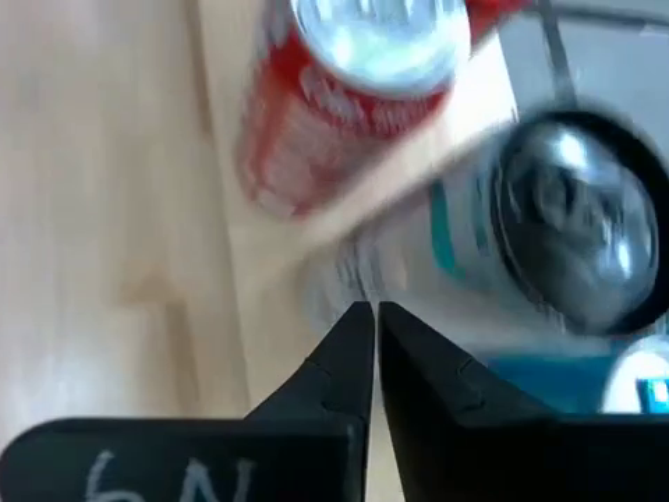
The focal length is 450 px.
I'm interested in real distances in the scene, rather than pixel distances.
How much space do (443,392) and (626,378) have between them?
3.28 inches

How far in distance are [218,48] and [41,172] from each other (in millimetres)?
118

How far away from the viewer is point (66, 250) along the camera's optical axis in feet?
0.798

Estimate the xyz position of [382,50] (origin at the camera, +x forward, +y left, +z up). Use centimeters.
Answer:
(12.4, -1.3, 5.5)

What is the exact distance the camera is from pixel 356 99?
0.414 ft

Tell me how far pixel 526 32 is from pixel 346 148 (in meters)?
1.724

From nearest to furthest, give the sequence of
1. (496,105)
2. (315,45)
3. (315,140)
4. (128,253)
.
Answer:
1. (315,45)
2. (315,140)
3. (128,253)
4. (496,105)

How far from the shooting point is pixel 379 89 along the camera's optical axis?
123mm

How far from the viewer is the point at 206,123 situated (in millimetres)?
280

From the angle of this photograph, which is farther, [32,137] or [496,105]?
[496,105]

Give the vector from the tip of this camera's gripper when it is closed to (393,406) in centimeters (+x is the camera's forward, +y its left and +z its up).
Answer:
(-2.2, 0.0, -1.3)

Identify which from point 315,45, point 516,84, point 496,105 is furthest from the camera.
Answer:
point 516,84

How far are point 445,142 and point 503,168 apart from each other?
0.195m

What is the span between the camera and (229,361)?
0.847 ft

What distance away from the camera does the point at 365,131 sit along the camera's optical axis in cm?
13.6

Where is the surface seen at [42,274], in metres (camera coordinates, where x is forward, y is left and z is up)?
(0.238, 0.153, -0.012)

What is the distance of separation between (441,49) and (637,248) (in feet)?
0.244

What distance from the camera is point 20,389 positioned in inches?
8.86

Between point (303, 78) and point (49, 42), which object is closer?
point (303, 78)

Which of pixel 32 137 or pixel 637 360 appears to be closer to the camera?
pixel 637 360

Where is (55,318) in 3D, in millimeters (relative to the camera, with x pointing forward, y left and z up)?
(236, 145, -35)

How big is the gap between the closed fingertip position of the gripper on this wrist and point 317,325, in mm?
127

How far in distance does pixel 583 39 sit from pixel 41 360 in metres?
1.956

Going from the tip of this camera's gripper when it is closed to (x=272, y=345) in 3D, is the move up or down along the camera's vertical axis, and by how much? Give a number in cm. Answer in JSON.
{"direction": "down", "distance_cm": 2.9}

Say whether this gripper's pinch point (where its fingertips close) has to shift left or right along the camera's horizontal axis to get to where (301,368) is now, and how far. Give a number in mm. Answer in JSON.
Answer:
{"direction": "left", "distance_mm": 17}

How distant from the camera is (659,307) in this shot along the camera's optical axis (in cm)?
9.7

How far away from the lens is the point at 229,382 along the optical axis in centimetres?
25.6
